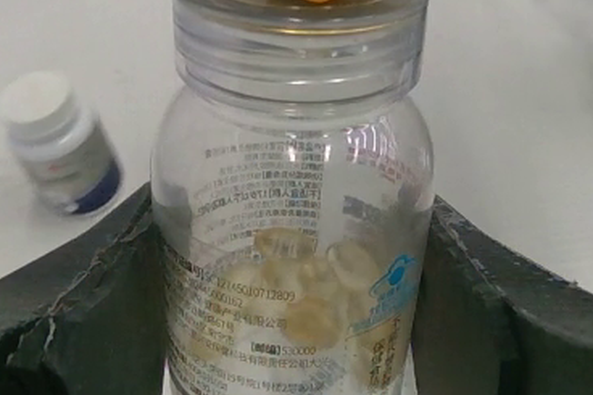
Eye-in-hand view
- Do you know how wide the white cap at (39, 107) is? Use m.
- 0.039 meters
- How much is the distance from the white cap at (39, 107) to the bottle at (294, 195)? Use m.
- 0.275 meters
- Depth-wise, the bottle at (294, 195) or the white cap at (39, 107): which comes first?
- The bottle
